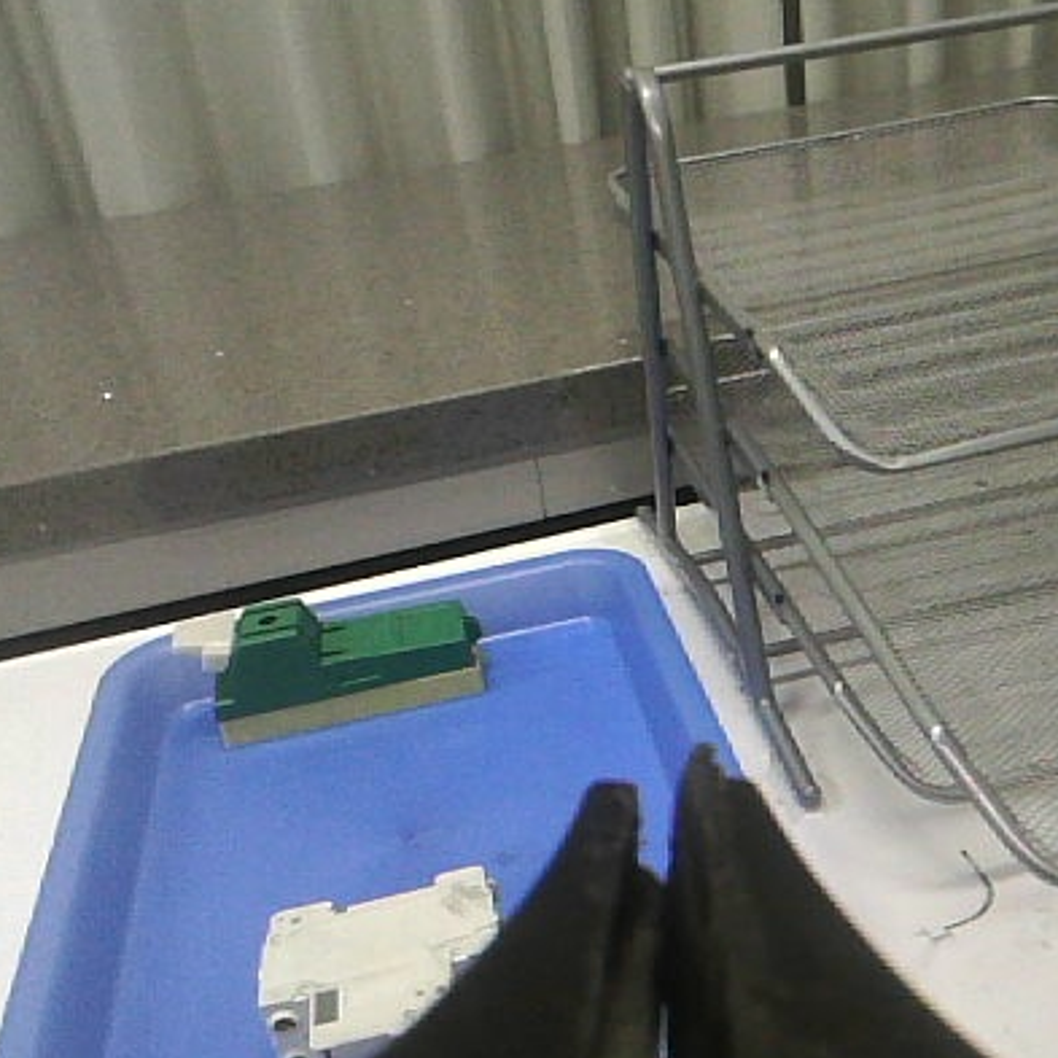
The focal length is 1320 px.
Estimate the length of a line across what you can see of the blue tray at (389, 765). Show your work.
Real size ~ 31.0 cm
Opposite edges: (7, 1017), (653, 592)
Size in the image = sqrt((653 - 7)**2 + (1017 - 592)**2) = 773 px
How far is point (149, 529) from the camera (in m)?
0.693
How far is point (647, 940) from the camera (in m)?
0.103
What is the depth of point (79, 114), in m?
1.133
